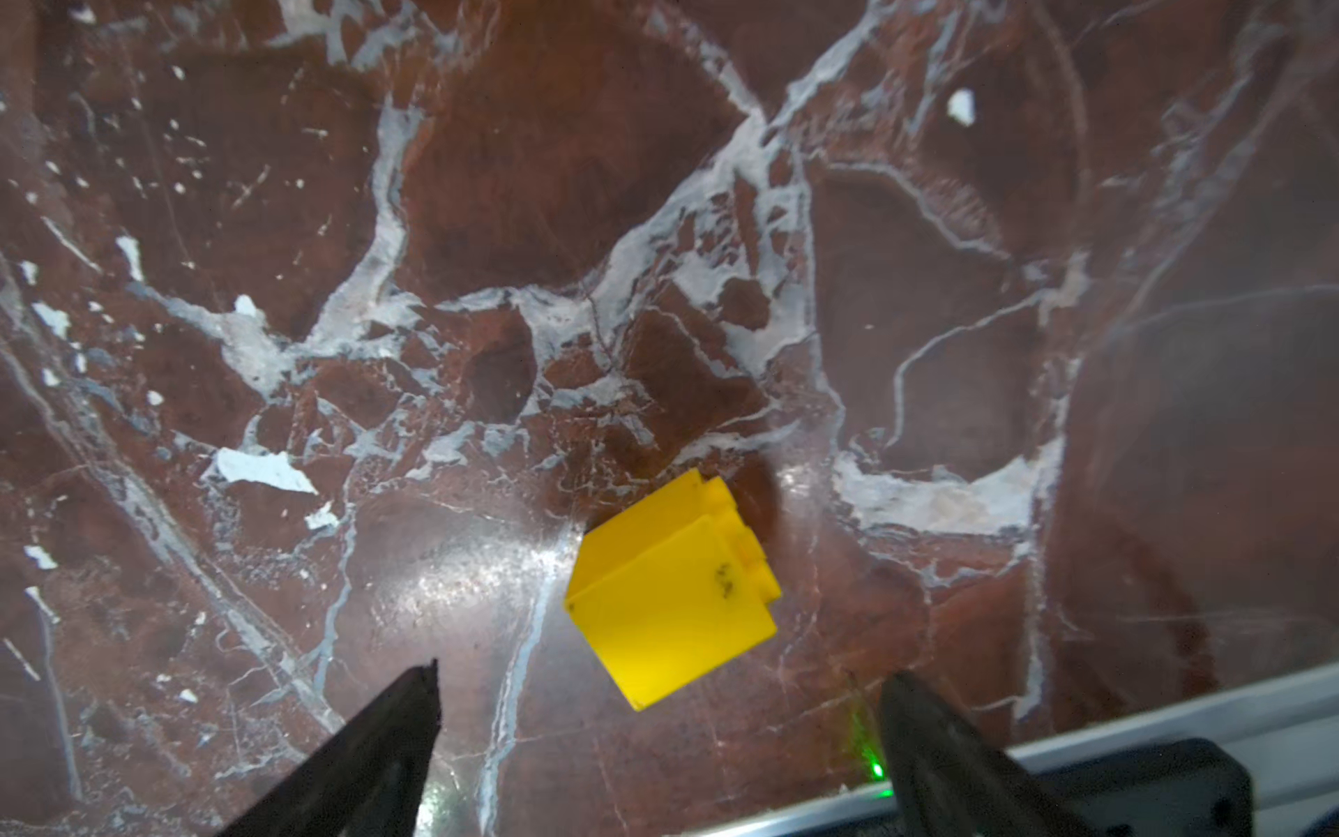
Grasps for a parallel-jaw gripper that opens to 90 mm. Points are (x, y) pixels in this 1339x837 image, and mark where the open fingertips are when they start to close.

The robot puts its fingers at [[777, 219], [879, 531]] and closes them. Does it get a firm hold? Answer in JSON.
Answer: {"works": false, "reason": "misses"}

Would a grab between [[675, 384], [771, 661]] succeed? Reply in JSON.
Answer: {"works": true}

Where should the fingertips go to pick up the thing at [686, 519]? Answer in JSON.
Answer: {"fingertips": [[609, 416], [755, 667]]}

